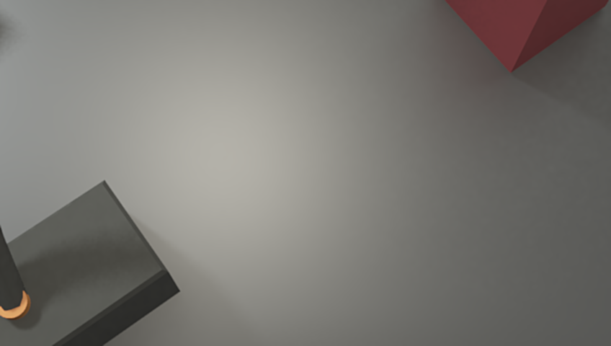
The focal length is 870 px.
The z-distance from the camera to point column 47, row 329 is 15.4 inches.
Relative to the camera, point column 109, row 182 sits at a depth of 18.3 inches.
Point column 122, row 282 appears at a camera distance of 15.7 inches.
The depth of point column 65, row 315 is 15.5 inches.
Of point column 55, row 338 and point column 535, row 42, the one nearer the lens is point column 55, row 338.
